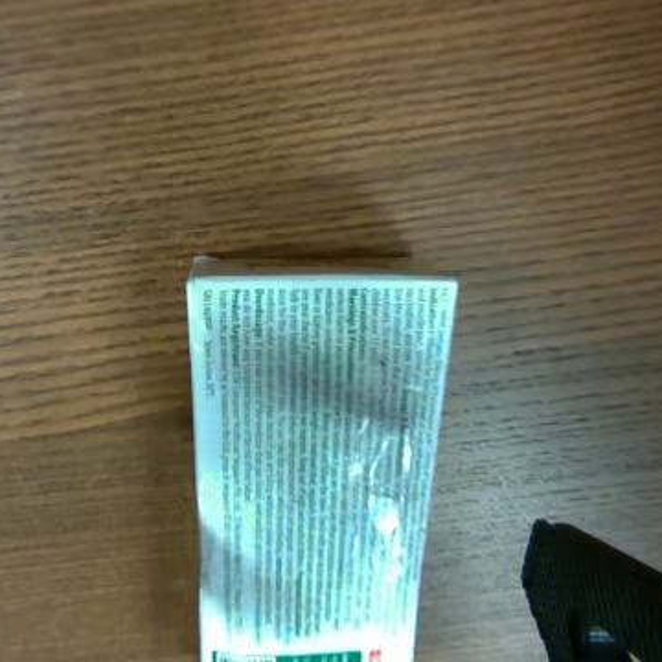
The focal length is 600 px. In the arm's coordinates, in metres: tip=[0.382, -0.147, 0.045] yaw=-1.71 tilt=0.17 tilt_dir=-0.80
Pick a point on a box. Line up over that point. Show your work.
Box: pixel (315, 458)
Where the gripper would land: (242, 468)
Offset right in the picture ≈ 0.015 m
Offset up in the picture ≈ 0.001 m
Picture right, in the arm's axes = (cos(yaw), sin(yaw)) = (cos(-1.71), sin(-1.71)) = (-0.139, -0.990)
Picture up, in the arm's axes = (-sin(yaw), cos(yaw)) = (0.990, -0.139)
Move = offset right × picture right + offset up × picture up = 0.015 × (-0.139, -0.990) + 0.001 × (0.990, -0.139) = (-0.001, -0.015) m
Target = tip + move = (0.382, -0.147) + (-0.001, -0.015) = (0.381, -0.162) m
Distance to move = √((-0.001)² + (-0.015)²) = 0.015 m
Lined up before the move (within 0.02 m)? 0.015 < 0.02, so yes
